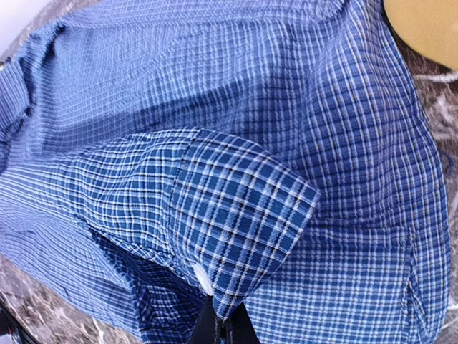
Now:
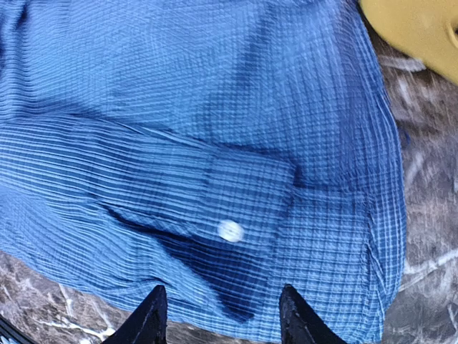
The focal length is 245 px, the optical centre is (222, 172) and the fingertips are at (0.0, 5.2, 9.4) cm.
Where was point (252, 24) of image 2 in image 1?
[271, 49]
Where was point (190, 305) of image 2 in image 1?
out of view
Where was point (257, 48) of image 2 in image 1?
[278, 74]
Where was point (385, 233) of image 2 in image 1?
[428, 269]
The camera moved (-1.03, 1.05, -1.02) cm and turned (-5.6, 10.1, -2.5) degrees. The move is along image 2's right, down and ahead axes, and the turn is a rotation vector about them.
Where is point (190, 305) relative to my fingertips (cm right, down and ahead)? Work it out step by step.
Match in image 1: out of view, so can't triangulate
Depth ≈ 16.5 cm
Right of the camera ≈ -2.4 cm
Down from the camera ≈ 10.0 cm
Offset = (right, down, depth) − fingertips = (-2.4, 10.0, 16.5) − (0.0, 5.2, 9.4) = (-2.4, 4.8, 7.1) cm
Would closing now pinch that exact spot? no
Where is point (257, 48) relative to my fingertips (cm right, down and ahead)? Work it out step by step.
Match in image 1: (278, 74)
Lens distortion: too large to triangulate
Depth ≈ 15.1 cm
Right of the camera ≈ 2.4 cm
Down from the camera ≈ -8.4 cm
Offset = (right, down, depth) − fingertips = (2.4, -8.4, 15.1) − (0.0, 5.2, 9.4) = (2.4, -13.6, 5.7) cm
Would closing now pinch that exact spot? no
